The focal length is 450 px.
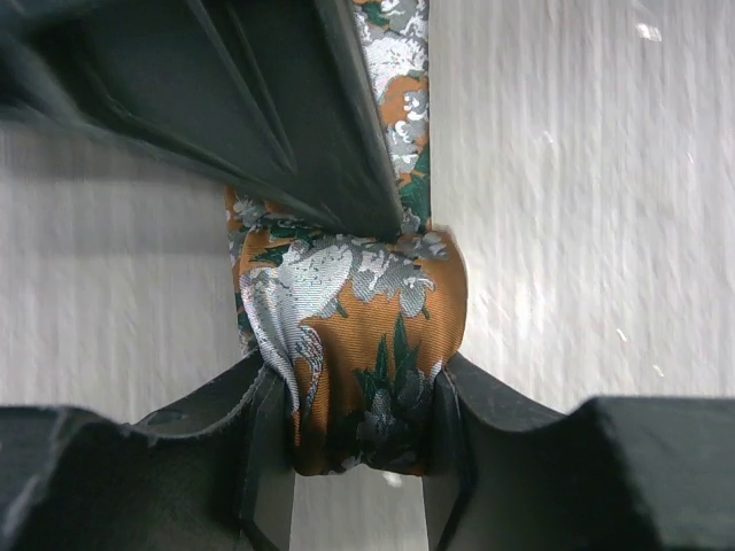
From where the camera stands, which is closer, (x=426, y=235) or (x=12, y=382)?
(x=426, y=235)

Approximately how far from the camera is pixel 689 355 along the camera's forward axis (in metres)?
0.162

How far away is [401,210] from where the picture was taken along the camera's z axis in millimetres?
116

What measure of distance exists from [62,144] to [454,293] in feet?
0.481

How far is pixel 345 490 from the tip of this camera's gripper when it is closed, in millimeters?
58

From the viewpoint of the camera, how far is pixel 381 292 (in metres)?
0.105

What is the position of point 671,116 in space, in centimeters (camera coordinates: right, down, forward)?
(11.0, -5.9, 16.3)

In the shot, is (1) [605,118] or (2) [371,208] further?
(1) [605,118]

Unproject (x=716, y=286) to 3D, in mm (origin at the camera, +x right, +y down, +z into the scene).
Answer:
(126, 3, 162)

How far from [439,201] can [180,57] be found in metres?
0.095

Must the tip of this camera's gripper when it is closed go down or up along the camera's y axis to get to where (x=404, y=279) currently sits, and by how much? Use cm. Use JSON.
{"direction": "up", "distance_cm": 1.8}

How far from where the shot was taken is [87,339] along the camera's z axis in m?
0.157

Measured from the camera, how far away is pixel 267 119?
101mm

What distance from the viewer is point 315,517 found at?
6.22 inches

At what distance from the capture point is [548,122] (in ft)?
0.532

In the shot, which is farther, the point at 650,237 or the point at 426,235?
the point at 650,237

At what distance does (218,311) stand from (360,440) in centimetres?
7.7

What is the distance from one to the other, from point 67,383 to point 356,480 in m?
0.107

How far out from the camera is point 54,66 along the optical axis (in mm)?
89

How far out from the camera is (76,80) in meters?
0.093

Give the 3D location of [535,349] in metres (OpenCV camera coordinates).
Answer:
(0.060, 0.026, 0.160)

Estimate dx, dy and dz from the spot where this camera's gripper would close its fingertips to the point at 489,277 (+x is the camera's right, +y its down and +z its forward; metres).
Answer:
(0.046, -0.019, 0.011)

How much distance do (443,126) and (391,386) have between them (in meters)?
0.099

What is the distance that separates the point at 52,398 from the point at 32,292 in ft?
0.125

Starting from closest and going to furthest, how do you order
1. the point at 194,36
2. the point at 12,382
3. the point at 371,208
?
the point at 194,36, the point at 371,208, the point at 12,382

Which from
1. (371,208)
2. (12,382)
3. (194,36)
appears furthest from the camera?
(12,382)

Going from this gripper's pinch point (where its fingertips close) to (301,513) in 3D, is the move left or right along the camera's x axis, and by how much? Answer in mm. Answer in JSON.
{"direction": "left", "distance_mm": 20}
